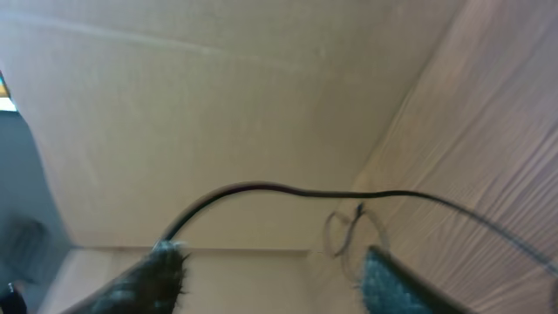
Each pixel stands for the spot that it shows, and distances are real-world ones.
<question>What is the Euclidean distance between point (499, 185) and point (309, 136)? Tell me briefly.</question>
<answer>The estimated distance from point (309, 136) to point (499, 185) is 357 millimeters.</answer>
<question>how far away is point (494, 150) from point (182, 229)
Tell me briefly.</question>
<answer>The Euclidean distance from point (182, 229) to point (494, 150) measures 761 millimeters.</answer>
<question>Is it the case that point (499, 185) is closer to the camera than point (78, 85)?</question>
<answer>yep</answer>
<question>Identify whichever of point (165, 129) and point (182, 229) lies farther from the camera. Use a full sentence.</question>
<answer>Comparing point (165, 129) with point (182, 229), the object at greater depth is point (182, 229).</answer>
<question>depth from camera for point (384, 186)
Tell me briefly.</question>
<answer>The z-distance from the camera to point (384, 186) is 659 millimeters.</answer>
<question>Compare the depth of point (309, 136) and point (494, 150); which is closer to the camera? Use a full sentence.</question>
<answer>In this photo, of point (309, 136) and point (494, 150), the one closer to the camera is point (494, 150).</answer>
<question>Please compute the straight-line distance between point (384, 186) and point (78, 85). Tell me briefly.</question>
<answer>The estimated distance from point (78, 85) to point (384, 186) is 651 millimeters.</answer>
